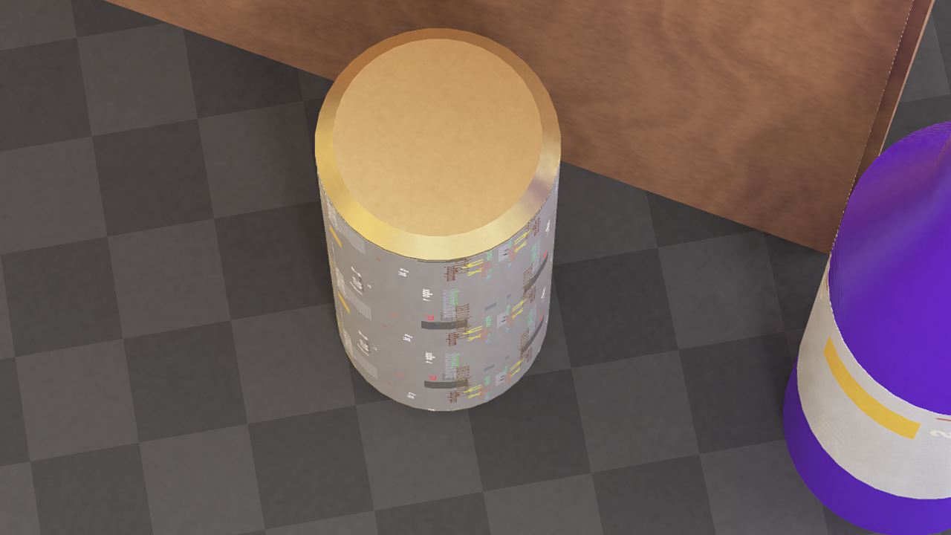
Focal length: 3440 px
From where this photo was taken, how far away is pixel (222,500)?
Maybe 85.1 centimeters.
Range to the can located at (440,215)?
73.2 centimeters.
Pixel (341,337) — depth?
It's about 85.5 centimeters away.
how far apart the can located at (440,215) and pixel (715,67)
They're about 8.5 centimeters apart.
